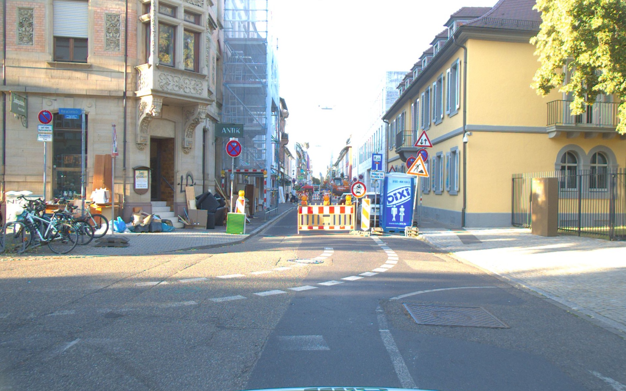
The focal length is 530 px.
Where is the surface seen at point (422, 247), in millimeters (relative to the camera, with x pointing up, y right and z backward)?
(-1604, 3190, -16130)

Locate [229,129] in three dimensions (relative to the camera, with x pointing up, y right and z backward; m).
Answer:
(2.74, -4.06, -23.95)

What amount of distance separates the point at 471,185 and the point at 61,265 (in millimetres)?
16430

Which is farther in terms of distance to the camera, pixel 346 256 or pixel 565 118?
pixel 565 118

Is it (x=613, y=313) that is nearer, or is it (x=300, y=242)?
(x=613, y=313)

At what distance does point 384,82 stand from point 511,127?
3046 centimetres

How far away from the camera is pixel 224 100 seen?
25850mm

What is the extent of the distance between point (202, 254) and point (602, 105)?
19.1m

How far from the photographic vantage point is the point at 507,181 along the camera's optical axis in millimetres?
22258

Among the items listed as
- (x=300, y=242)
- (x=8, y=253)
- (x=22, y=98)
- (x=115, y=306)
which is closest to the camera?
(x=115, y=306)

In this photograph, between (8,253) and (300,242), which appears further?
(300,242)

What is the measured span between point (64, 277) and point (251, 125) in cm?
1736

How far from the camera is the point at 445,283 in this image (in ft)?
31.2

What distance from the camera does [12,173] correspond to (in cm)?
1777

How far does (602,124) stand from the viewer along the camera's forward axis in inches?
911

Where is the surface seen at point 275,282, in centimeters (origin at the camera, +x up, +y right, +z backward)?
(-145, -72, -883)

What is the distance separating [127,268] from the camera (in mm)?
10293

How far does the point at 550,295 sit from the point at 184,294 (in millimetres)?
5827

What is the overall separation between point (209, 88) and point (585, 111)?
16287 millimetres

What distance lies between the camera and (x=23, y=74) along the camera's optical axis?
1787 cm

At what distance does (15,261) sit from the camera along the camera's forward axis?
1134 cm

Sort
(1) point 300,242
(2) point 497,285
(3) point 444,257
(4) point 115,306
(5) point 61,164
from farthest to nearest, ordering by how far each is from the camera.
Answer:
1. (5) point 61,164
2. (1) point 300,242
3. (3) point 444,257
4. (2) point 497,285
5. (4) point 115,306

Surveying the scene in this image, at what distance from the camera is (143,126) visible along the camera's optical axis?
60.8ft
